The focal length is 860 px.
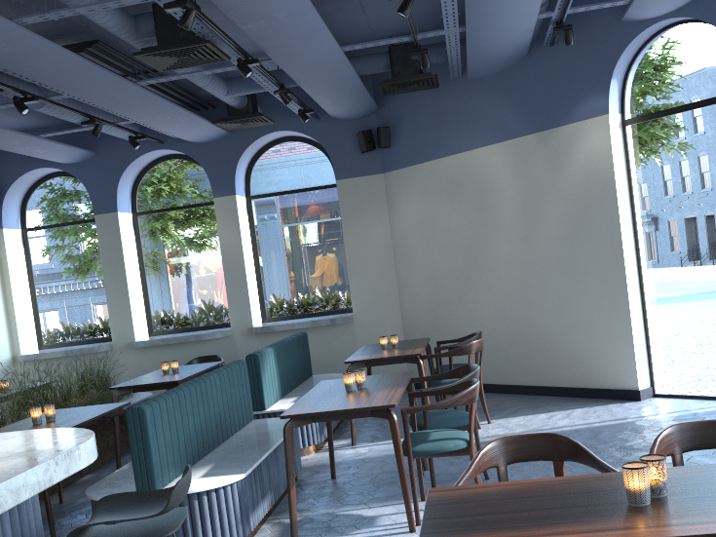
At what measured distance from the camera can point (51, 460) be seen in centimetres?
263

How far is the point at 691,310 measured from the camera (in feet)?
25.7

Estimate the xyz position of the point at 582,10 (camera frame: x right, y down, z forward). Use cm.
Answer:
(189, -218, 745)

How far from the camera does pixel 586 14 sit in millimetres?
8166

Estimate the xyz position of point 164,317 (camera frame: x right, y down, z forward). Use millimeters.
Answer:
(-2625, 660, 11634)

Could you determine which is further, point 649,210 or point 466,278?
point 466,278

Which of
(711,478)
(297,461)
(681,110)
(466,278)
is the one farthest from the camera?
(466,278)

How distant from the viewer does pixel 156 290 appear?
11642 millimetres

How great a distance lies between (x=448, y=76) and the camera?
966cm

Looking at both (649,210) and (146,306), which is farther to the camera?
(146,306)

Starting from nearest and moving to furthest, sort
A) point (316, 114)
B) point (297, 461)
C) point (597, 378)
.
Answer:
point (297, 461)
point (597, 378)
point (316, 114)

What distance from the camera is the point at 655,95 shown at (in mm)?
7917

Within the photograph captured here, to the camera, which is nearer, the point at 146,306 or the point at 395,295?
the point at 395,295

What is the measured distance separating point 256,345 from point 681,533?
8.95 metres

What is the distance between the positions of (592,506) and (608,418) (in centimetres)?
509

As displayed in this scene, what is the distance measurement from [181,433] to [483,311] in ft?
16.3

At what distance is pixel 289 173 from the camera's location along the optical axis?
37.3ft

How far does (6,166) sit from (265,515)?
7.75 metres

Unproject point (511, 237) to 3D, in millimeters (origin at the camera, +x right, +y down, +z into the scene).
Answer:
(1619, -325, 9149)

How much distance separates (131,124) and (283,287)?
2814 mm

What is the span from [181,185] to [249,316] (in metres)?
2.06

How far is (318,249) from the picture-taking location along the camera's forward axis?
37.2 ft

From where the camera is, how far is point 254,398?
7379 mm
